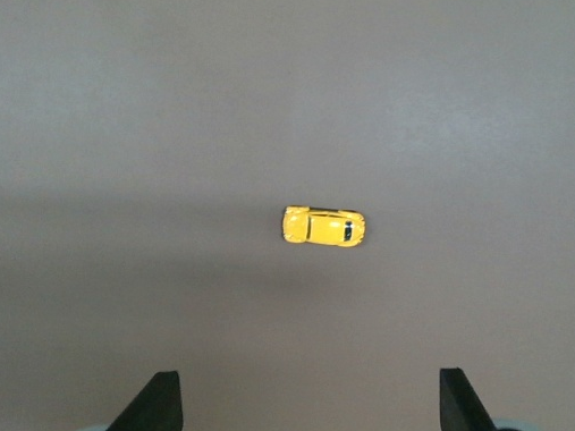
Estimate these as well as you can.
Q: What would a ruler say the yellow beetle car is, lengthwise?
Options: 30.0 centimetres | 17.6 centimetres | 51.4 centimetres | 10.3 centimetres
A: 10.3 centimetres
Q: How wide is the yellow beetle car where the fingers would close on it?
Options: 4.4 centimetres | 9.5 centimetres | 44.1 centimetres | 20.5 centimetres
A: 4.4 centimetres
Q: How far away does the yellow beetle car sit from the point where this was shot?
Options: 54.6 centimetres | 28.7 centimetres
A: 54.6 centimetres
